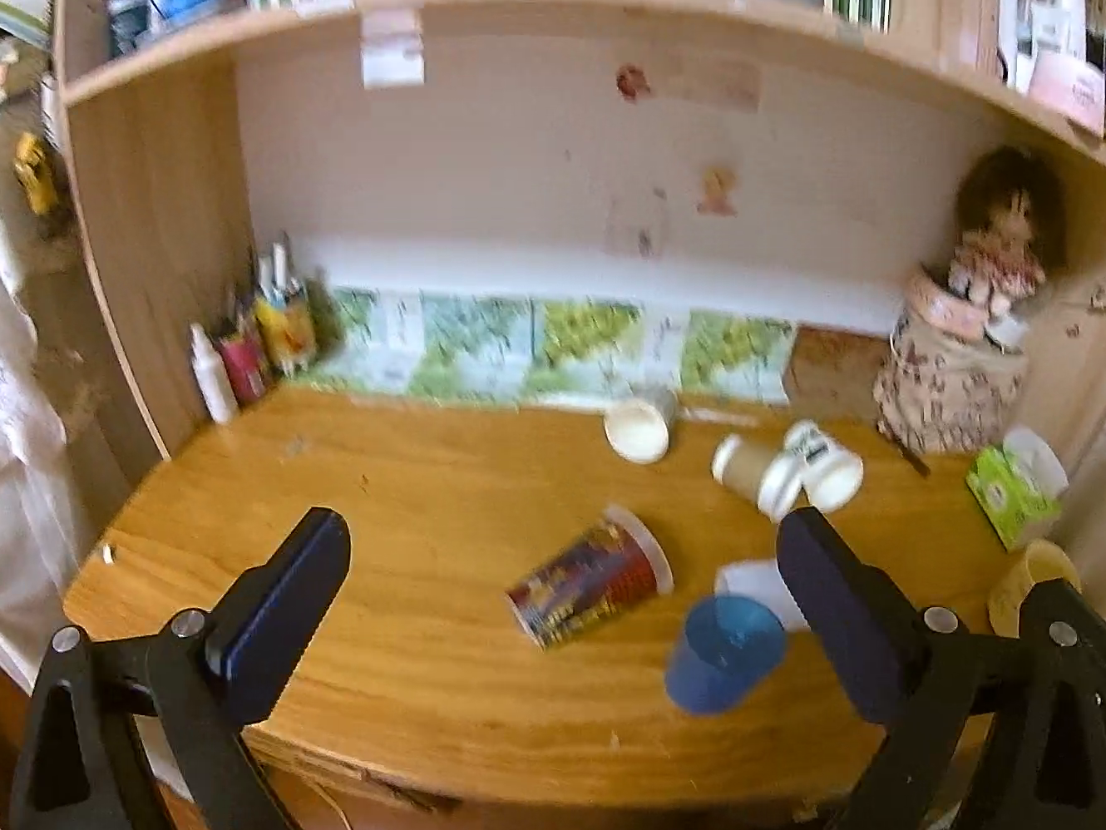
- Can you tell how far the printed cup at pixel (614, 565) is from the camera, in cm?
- 35.9 cm
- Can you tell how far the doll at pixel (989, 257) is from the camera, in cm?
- 46.4 cm
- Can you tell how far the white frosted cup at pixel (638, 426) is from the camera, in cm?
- 54.8 cm
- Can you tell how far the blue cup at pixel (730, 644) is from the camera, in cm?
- 28.5 cm
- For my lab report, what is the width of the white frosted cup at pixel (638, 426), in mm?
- 73 mm
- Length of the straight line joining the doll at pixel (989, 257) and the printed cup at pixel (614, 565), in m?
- 0.586 m
